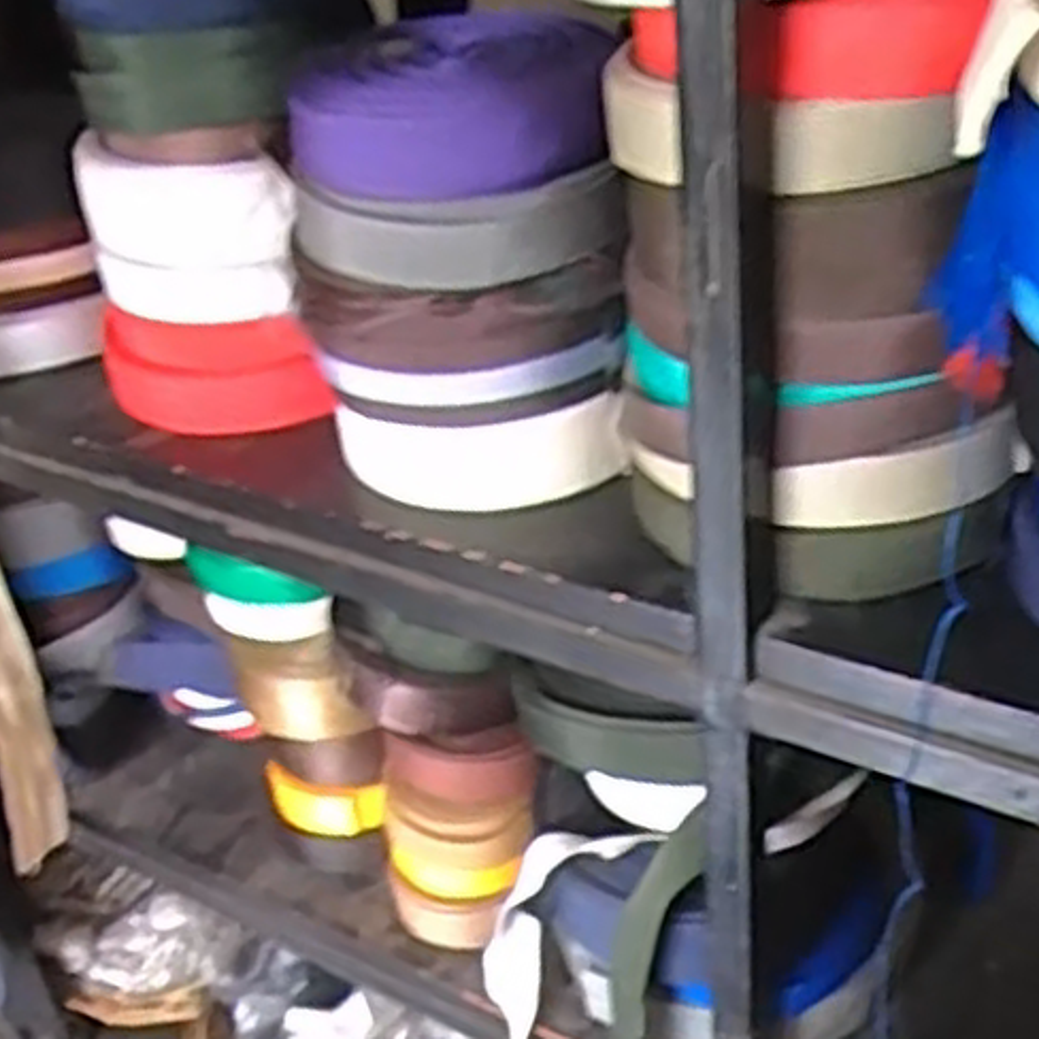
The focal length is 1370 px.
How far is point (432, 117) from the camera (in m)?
0.47
